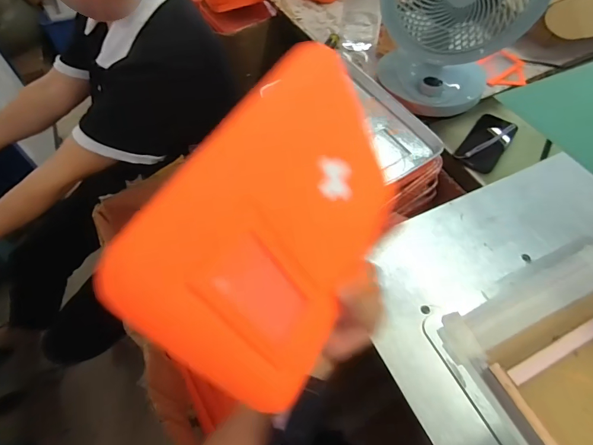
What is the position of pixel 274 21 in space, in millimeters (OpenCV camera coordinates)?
(-56, -510, 910)

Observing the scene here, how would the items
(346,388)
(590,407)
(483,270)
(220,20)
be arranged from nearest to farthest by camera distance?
(590,407)
(483,270)
(346,388)
(220,20)

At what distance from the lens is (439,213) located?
1.525 ft

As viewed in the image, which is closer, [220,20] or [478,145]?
[478,145]

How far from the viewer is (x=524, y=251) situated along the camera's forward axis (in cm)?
43.5

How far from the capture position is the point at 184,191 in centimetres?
21.7

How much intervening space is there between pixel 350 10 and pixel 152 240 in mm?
698

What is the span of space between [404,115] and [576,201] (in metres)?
0.259

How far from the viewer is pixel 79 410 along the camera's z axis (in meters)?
0.943

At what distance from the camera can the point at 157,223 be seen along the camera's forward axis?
0.205 metres

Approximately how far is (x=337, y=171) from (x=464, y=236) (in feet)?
0.777

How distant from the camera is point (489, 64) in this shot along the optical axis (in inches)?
27.37

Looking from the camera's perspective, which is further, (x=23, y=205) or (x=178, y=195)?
(x=23, y=205)

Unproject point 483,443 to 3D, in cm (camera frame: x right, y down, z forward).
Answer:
(17.1, 20.2, 32.8)

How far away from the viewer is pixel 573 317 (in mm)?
381

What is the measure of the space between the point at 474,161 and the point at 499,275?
294mm

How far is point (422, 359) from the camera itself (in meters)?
0.366

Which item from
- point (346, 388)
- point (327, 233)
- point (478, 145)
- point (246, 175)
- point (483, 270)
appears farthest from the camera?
point (478, 145)

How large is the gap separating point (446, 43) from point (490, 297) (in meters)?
0.380

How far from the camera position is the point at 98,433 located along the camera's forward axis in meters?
0.944

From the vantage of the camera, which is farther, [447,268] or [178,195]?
[447,268]

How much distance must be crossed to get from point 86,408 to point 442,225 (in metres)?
1.014

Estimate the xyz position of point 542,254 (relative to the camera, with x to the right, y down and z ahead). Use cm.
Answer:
(29.5, 3.8, 43.0)
